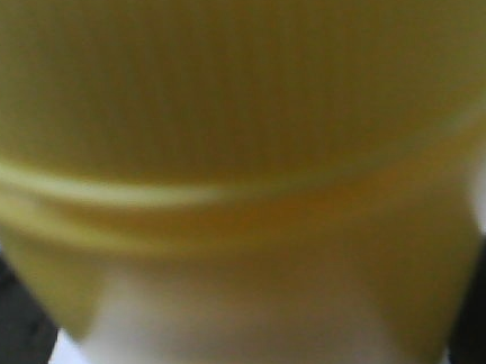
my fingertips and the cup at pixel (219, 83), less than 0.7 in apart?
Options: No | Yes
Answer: No
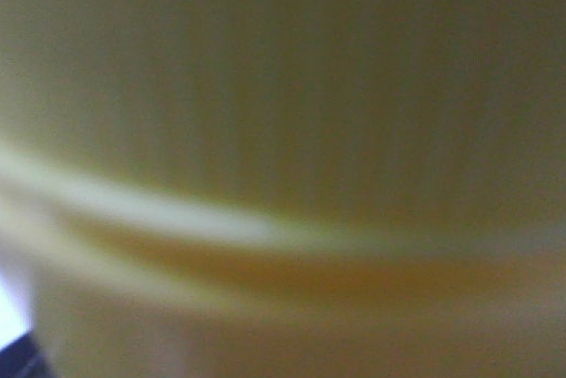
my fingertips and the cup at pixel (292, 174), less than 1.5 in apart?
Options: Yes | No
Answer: No
